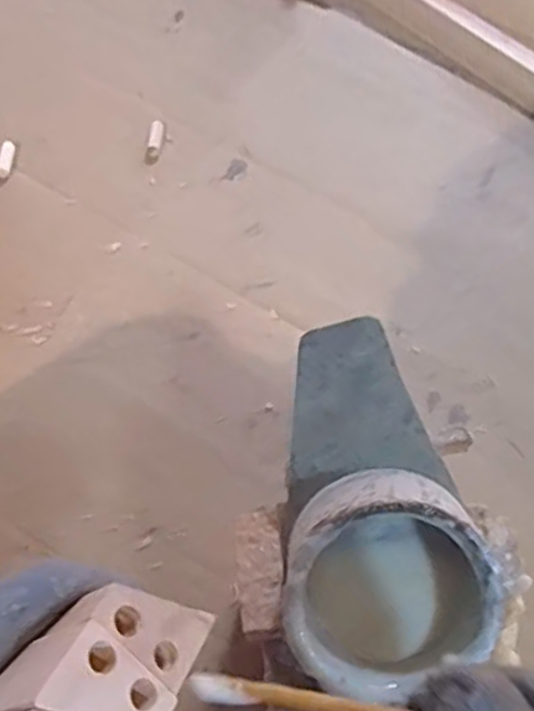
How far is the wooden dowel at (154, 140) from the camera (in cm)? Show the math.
Endpoints: (159, 119), (151, 165)
Physical size ≈ 3.7 cm
Size in pixels = √((159 − 151)² + (165 − 119)²) = 47 px
Focal length ≈ 740 px
Depth = focal length × physical size / size in pixels = 740 × 3.7 / 47 = 58.3 cm
